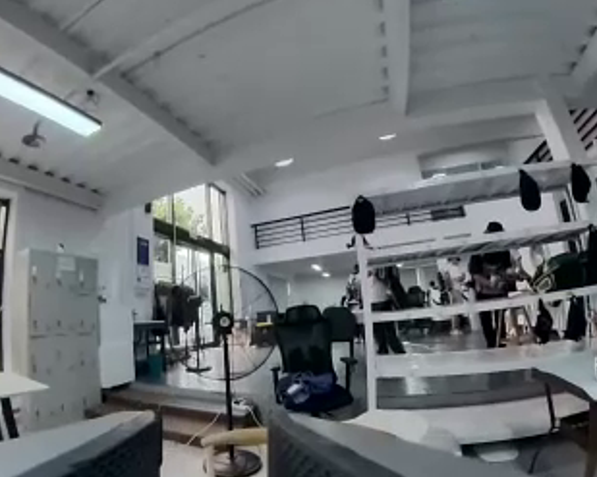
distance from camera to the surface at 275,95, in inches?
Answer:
From where the picture was taken, the surface at 275,95 is about 101.6 inches away.
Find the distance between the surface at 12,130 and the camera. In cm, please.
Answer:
The camera is separated from the surface at 12,130 by 188.1 centimetres.
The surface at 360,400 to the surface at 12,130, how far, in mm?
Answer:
The estimated distance from the surface at 12,130 to the surface at 360,400 is 4204 millimetres.
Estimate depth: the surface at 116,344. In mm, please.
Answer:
The camera is separated from the surface at 116,344 by 3046 millimetres.
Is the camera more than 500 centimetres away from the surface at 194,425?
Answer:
No
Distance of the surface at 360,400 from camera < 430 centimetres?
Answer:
Yes
